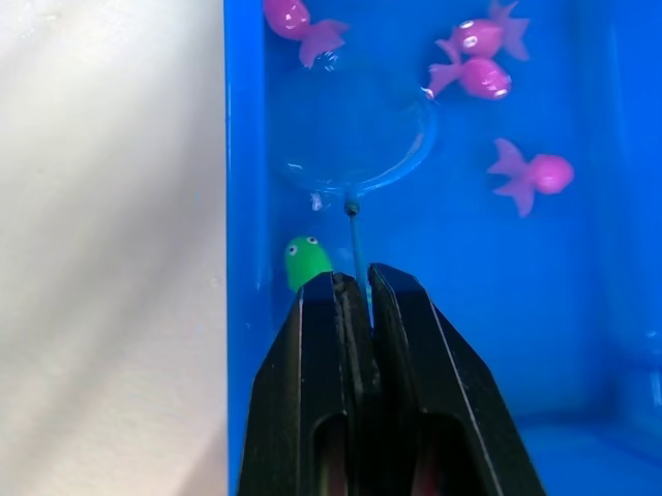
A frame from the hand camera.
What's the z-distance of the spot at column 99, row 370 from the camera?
16.4 centimetres.
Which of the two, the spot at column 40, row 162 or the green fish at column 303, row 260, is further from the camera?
The spot at column 40, row 162.
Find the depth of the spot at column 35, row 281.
16.4 centimetres.
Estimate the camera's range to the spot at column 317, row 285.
7.9 centimetres.
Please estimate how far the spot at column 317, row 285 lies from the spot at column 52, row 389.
14.4 centimetres.
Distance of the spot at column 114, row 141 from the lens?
17.5 centimetres.
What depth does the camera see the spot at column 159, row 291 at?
17.1 centimetres.
